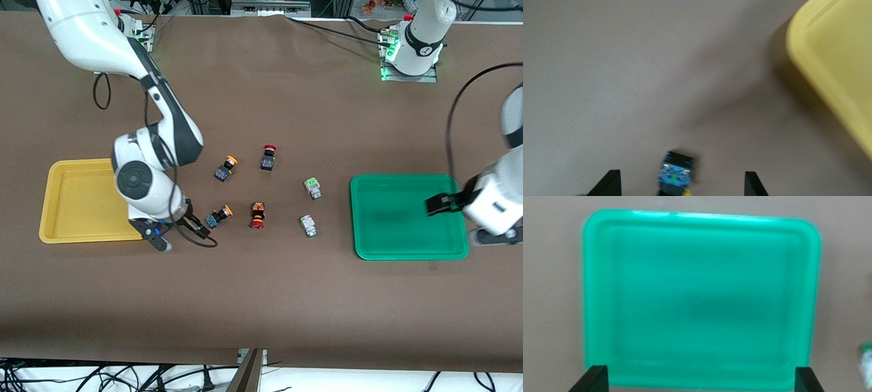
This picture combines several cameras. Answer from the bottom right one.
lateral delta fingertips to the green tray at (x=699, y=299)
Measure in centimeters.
2.5 cm left
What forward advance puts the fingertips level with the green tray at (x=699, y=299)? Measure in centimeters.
32.0 cm
